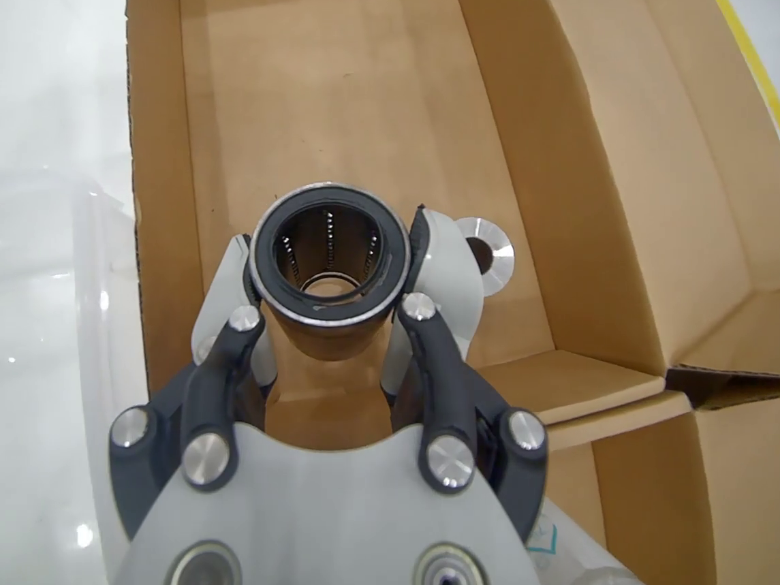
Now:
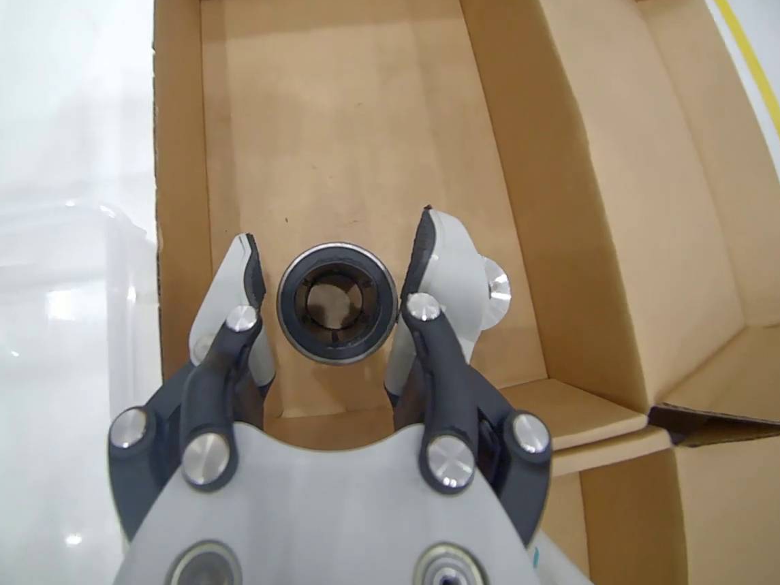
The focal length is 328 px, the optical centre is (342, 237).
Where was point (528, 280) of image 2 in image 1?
[531, 250]
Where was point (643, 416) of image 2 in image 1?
[660, 379]
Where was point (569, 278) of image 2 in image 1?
[574, 241]
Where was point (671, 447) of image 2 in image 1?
[690, 411]
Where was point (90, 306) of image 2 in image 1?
[74, 295]
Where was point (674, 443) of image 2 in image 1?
[694, 407]
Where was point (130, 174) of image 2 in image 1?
[110, 156]
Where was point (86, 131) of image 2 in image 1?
[63, 115]
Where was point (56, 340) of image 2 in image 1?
[39, 331]
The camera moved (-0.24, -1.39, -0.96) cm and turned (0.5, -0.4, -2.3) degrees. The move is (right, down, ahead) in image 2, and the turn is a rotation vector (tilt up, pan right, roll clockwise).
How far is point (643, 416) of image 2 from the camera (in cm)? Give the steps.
Match in image 1: (660, 379)
Lens distortion: too large to triangulate
Estimated depth ≈ 13.3 cm
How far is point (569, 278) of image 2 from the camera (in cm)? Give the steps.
Match in image 1: (574, 241)
Lens distortion: too large to triangulate
Estimated depth ≈ 17.6 cm
